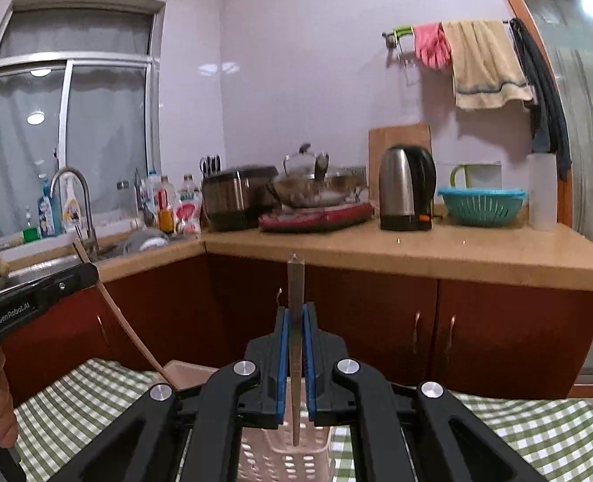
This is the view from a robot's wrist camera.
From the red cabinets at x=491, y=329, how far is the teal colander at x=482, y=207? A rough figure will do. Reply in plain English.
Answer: Looks like 35 centimetres.
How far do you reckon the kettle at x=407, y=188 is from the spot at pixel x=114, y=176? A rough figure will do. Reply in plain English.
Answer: About 145 centimetres.
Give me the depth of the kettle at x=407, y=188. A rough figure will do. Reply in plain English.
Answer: Roughly 65 centimetres from the viewpoint.
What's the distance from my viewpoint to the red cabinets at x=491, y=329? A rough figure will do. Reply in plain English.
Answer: 39 centimetres.
